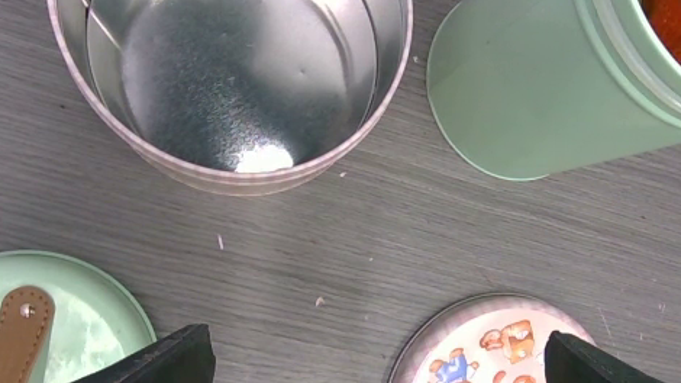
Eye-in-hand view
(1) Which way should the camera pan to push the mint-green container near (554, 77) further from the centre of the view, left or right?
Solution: left
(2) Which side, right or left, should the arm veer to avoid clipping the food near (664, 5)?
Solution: left
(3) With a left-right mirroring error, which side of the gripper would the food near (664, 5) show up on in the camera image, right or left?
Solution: left
